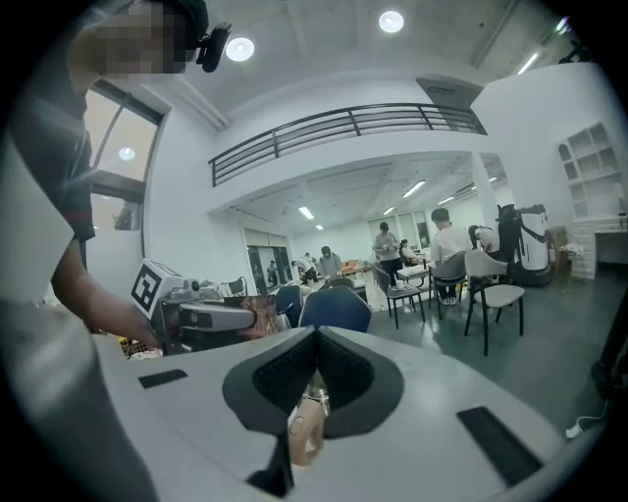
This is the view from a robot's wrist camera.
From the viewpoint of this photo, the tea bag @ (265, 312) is 19.8 centimetres away.
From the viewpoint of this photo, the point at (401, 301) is 231.3 centimetres away.
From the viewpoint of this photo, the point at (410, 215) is 602.3 centimetres away.
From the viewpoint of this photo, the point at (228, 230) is 322.1 centimetres away.
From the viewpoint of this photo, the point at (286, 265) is 599.8 centimetres away.
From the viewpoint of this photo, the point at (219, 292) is 192.9 centimetres away.
